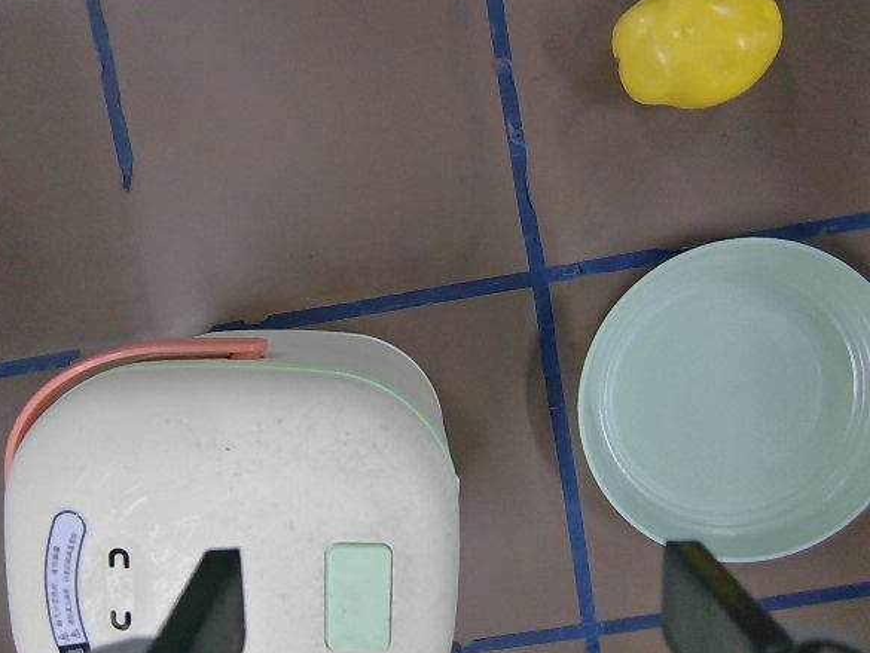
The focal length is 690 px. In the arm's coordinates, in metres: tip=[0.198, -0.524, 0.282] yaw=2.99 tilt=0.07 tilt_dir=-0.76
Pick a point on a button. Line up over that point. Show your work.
Button: pixel (356, 565)
Where the gripper would land: (443, 426)
Gap right in the image ≈ -0.035 m
Gap up in the image ≈ -0.047 m
Image right, in the arm's axes = (cos(yaw), sin(yaw)) = (cos(2.99), sin(2.99)) = (-0.989, 0.151)
Image up, in the arm's axes = (-sin(yaw), cos(yaw)) = (-0.151, -0.989)
Move = gap right * image right + gap up * image up = -0.035 * (-0.989, 0.151) + (-0.047) * (-0.151, -0.989) = (0.042, 0.041) m
Goal = tip + move = (0.198, -0.524) + (0.042, 0.041) = (0.240, -0.483) m
Distance to move = sqrt(0.042^2 + 0.041^2) = 0.059 m
Lined up already (within 0.02 m)? 0.059 >= 0.02, so no
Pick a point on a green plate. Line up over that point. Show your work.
Green plate: pixel (726, 412)
Where the gripper would land: (443, 426)
Gap right in the image ≈ 0.179 m
Gap up in the image ≈ -0.024 m (measured parallel to the ground, though from here the point appears above the landing spot)
Image right, in the arm's axes = (cos(yaw), sin(yaw)) = (cos(2.99), sin(2.99)) = (-0.989, 0.151)
Image up, in the arm's axes = (-sin(yaw), cos(yaw)) = (-0.151, -0.989)
Move = gap right * image right + gap up * image up = 0.179 * (-0.989, 0.151) + (-0.024) * (-0.151, -0.989) = (-0.173, 0.051) m
Goal = tip + move = (0.198, -0.524) + (-0.173, 0.051) = (0.025, -0.473) m
Distance to move = sqrt((-0.173)^2 + 0.051^2) = 0.180 m
Lined up already (within 0.02 m)? 0.180 >= 0.02, so no
